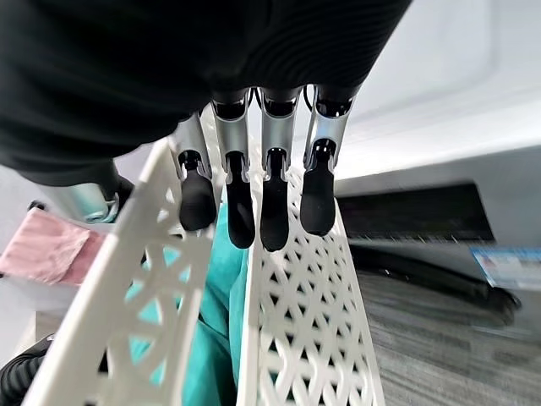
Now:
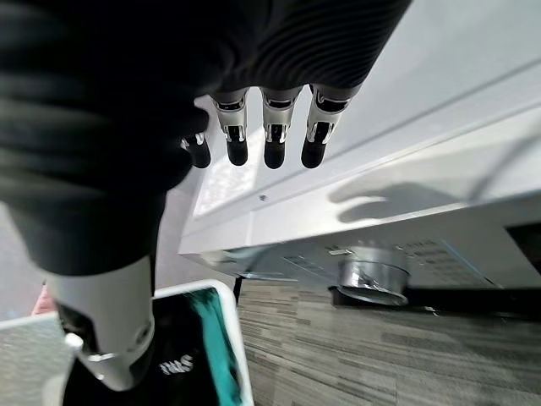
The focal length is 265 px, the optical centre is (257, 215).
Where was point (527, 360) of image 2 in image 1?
[408, 331]
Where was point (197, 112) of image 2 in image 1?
on the gripper
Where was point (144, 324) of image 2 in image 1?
on the gripper
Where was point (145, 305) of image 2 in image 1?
on the gripper
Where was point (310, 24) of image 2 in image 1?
on the gripper
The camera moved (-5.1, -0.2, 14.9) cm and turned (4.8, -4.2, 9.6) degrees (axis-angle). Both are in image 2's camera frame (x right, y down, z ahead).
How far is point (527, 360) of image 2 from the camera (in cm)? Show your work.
Same point in image 1: (408, 331)
Lens distortion: too large to triangulate
Depth: about 60.2 cm
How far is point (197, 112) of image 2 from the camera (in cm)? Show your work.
Same point in image 1: it moves with the camera, so can't triangulate
Depth: about 5.8 cm
